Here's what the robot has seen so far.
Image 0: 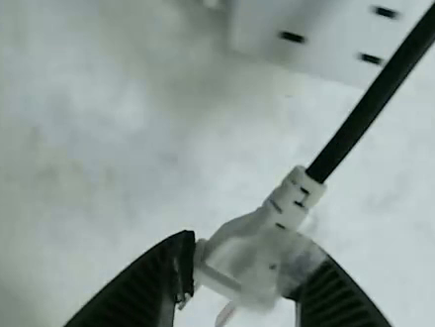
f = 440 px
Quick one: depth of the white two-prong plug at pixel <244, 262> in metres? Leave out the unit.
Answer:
0.115
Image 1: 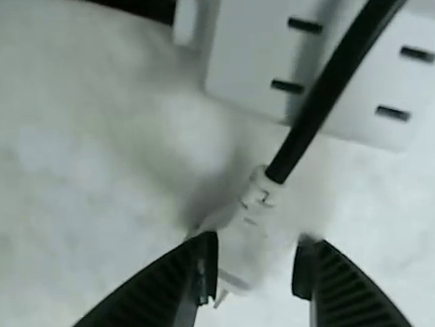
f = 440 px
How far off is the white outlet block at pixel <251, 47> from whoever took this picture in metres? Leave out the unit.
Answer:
0.083
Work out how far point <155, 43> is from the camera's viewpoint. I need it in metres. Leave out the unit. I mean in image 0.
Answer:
0.146
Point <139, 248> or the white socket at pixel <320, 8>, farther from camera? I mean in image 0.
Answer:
point <139, 248>
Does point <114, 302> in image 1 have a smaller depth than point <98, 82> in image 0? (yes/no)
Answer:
yes
